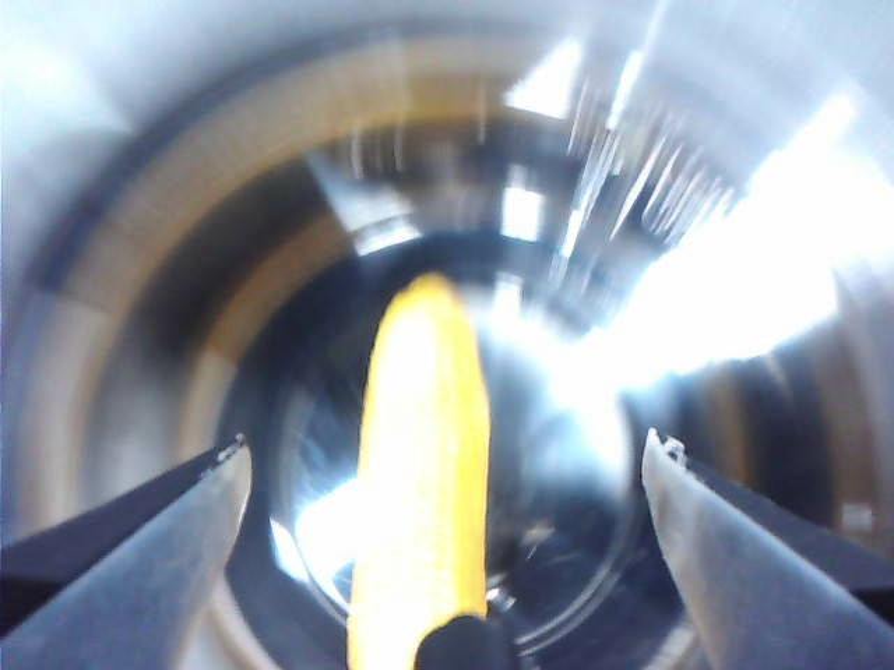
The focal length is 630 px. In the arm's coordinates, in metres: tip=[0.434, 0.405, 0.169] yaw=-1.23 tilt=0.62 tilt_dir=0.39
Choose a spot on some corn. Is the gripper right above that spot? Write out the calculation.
Corn: at (426, 412)
Where the gripper would land: (461, 465)
Offset right in the image ≈ -0.010 m
Offset up in the image ≈ 0.015 m
Image right, in the arm's axes = (cos(yaw), sin(yaw)) = (cos(-1.23), sin(-1.23)) = (0.334, -0.942)
Image up, in the arm's axes = (-sin(yaw), cos(yaw)) = (0.942, 0.334)
Move = offset right · image right + offset up · image up = -0.010 · (0.334, -0.942) + 0.015 · (0.942, 0.334) = (0.011, 0.014) m
New position = tip + move = (0.434, 0.405) + (0.011, 0.014) = (0.445, 0.419) m
Length of the move = √(0.011² + 0.014²) = 0.018 m
Lined up (within 0.02 m)? 0.018 < 0.02, so yes
